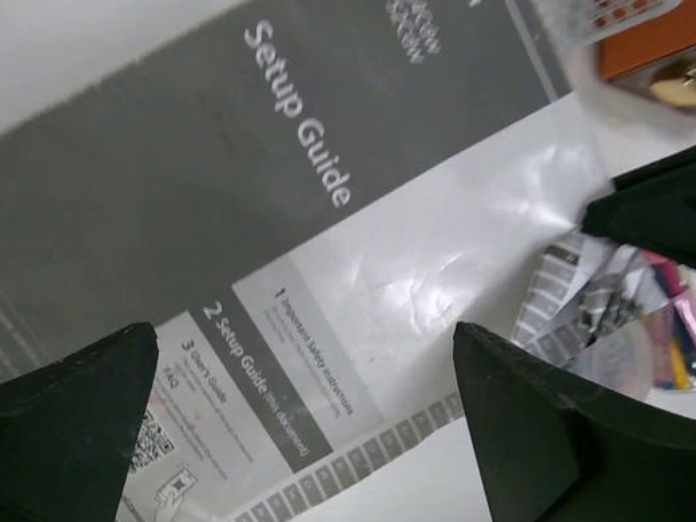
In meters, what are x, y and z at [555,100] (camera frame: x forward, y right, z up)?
(0.215, 0.083, 0.064)

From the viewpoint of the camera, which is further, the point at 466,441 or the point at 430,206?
the point at 466,441

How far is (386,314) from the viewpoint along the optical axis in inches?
8.22

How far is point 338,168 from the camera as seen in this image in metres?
0.198

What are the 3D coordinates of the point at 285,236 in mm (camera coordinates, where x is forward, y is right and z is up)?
(196, -24, 9)

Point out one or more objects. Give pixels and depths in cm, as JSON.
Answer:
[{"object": "booklet", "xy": [239, 190], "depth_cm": 19.0}]

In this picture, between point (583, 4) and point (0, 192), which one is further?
point (583, 4)

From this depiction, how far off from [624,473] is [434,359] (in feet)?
0.498

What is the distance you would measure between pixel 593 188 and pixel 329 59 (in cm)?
11.9

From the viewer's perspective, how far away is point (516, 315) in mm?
223

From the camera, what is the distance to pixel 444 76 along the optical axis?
204mm

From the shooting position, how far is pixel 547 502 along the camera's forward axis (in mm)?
87

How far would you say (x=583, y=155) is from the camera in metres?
0.217

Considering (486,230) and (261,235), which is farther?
(486,230)

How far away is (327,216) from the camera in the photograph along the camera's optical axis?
0.654 feet

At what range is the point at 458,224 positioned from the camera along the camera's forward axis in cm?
21.4

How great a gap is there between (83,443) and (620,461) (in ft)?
0.312

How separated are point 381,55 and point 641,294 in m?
0.141
